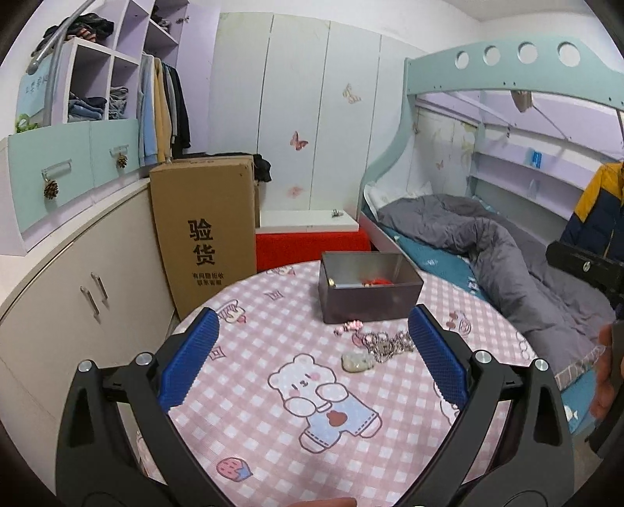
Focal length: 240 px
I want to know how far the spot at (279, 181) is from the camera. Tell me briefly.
5.4 ft or so.
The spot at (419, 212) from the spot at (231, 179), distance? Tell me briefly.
Estimated: 3.8 ft.
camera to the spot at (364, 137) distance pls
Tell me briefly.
5.3 ft or so.
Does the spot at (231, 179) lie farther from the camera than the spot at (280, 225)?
No
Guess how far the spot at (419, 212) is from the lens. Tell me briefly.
4.8 ft or so.
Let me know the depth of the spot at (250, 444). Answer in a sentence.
The spot at (250, 444) sits about 0.5 ft away.
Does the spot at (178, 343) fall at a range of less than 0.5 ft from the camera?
Yes
